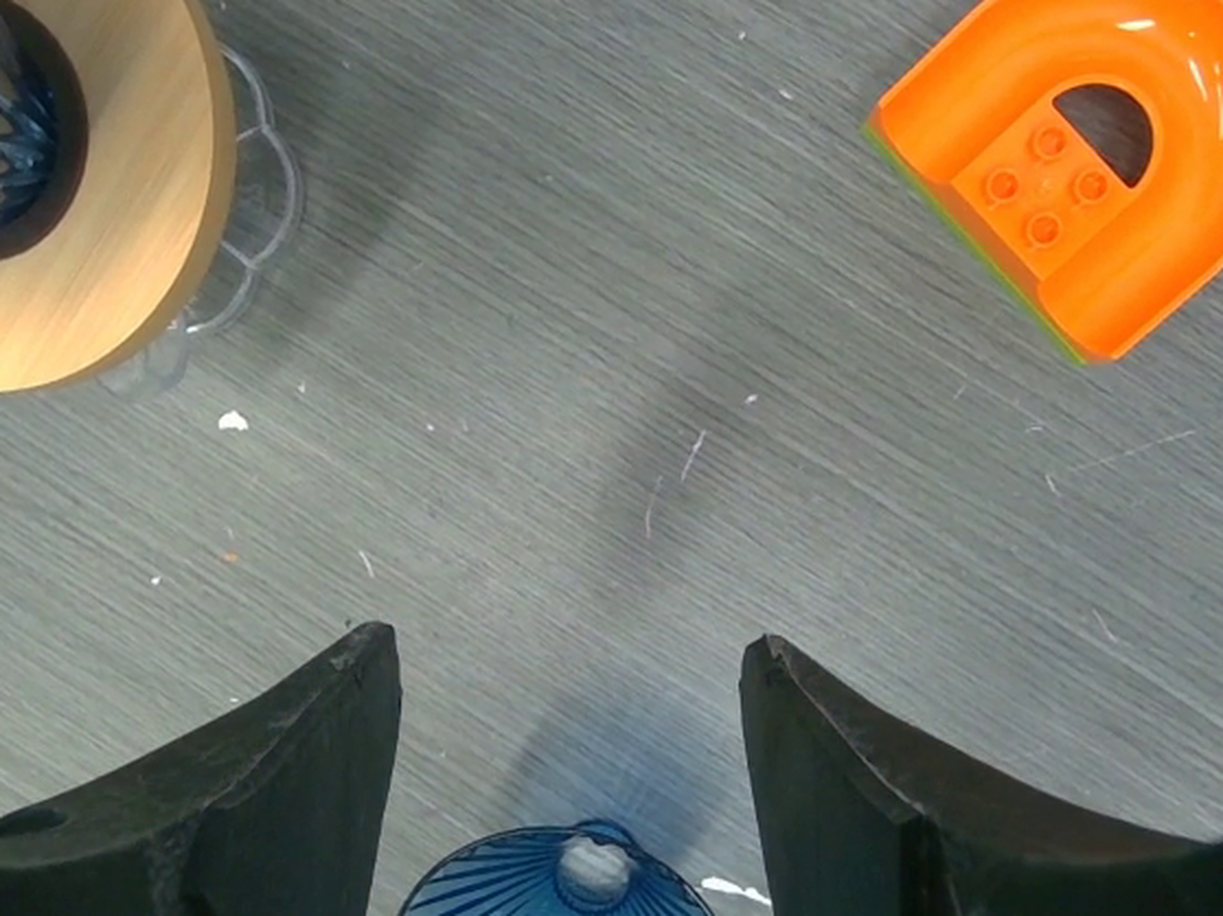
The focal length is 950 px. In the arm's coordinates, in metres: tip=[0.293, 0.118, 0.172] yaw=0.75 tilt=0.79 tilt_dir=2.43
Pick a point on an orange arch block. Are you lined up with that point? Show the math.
Orange arch block: at (1083, 154)
Going straight down, the gripper lands at: (627, 546)
Gap right in the image ~ 0.123 m
Gap up in the image ~ 0.110 m
Image right, in the arm's axes = (cos(yaw), sin(yaw)) = (cos(0.75), sin(0.75)) = (0.732, 0.682)
Image up, in the arm's axes = (-sin(yaw), cos(yaw)) = (-0.682, 0.732)
Move = gap right * image right + gap up * image up = 0.123 * (0.732, 0.682) + 0.110 * (-0.682, 0.732) = (0.015, 0.164) m
Target = tip + move = (0.293, 0.118) + (0.015, 0.164) = (0.308, 0.282) m
Length of the move = sqrt(0.015**2 + 0.164**2) = 0.165 m
Lined up (within 0.02 m)? 0.165 >= 0.02, so no
